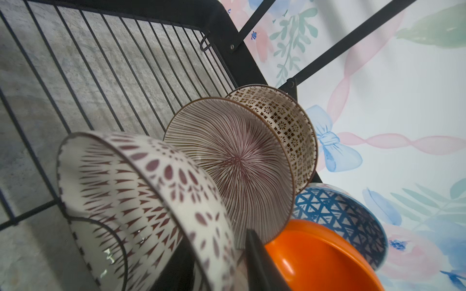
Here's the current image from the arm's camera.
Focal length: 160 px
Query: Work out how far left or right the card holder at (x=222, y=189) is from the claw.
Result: no card holder in view
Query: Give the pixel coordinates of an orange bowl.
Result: (x=323, y=257)
